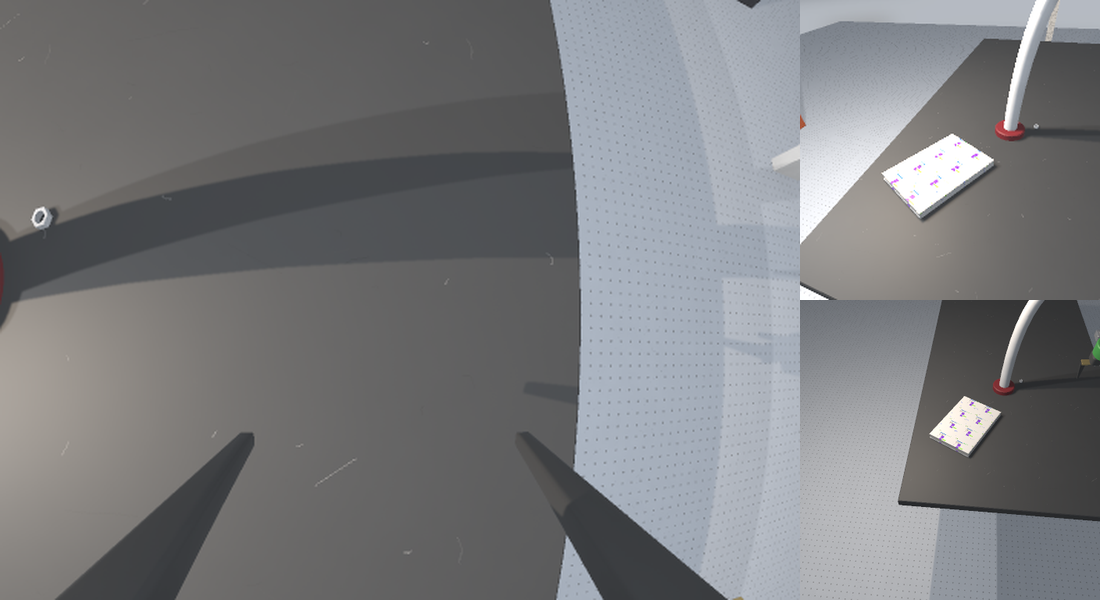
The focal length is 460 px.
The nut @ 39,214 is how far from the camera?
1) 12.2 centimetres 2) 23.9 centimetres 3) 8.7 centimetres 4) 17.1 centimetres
2) 23.9 centimetres
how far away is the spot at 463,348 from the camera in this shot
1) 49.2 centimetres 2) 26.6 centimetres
2) 26.6 centimetres
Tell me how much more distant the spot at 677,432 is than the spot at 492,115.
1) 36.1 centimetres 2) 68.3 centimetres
2) 68.3 centimetres
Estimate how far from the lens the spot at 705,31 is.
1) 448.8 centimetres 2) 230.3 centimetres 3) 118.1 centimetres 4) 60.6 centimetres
3) 118.1 centimetres
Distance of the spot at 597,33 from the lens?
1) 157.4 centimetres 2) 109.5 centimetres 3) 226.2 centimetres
2) 109.5 centimetres
